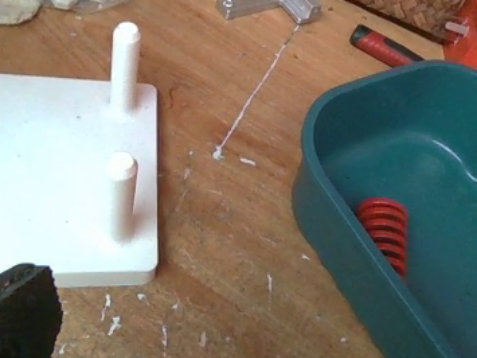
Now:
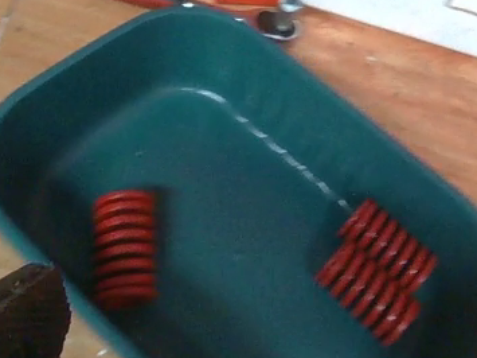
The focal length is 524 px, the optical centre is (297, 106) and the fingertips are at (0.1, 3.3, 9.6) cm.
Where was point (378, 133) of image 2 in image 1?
out of view
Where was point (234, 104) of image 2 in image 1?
[467, 163]
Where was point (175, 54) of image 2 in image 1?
[430, 104]
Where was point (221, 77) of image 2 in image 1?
[462, 135]
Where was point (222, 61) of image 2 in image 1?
[470, 120]
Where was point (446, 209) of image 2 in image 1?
out of view
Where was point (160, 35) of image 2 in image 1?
[426, 84]
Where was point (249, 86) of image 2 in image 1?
out of view
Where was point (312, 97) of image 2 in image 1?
out of view
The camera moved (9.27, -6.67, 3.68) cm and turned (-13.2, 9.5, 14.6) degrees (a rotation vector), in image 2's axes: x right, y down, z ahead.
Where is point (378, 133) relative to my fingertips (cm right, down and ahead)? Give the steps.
Same point in image 1: out of view, so can't triangulate
Depth by eye ≈ 28.1 cm
Right of the camera = (x − centre x) × depth ÷ focal length = (378 − 297) × 28.1 ÷ 524 = 4.3 cm
Down from the camera = (y − centre y) × depth ÷ focal length = (133 − 106) × 28.1 ÷ 524 = 1.4 cm
From the fingertips = (right, down, depth) − fingertips = (4.3, 1.4, 28.1) − (0.1, 3.3, 9.6) = (4.2, -1.9, 18.5) cm
Is that point where the fingertips would close? no
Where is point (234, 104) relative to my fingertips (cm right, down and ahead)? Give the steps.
Same point in image 1: (467, 163)
Lens distortion: small
Without the rotation = (467, 163) rotated by (13.2, -9.5, -14.6) degrees = (370, 10)
Disparity in x = 370 − 234 = 136 px
Pixels from centre = 370 − 297 = 73 px
Depth = (focal length × move right − pixels from centre × move ahead) ÷ disparity = (524 × 9.27 − 73 × 3.68) ÷ 136 = (4857.48 − 268.64) ÷ 136 = 4588.84 ÷ 136 = 33.7 cm
Right of the camera = (x − centre x) × depth ÷ focal length = (234 − 297) × 33.7 ÷ 524 = -4.1 cm
Down from the camera = (y − centre y) × depth ÷ focal length = (104 − 106) × 33.7 ÷ 524 = -0.1 cm
From the fingertips = (right, down, depth) − fingertips = (-4.1, -0.1, 33.7) − (0.1, 3.3, 9.6) = (-4.2, -3.4, 24.1) cm
Is that point where the fingertips would close? no
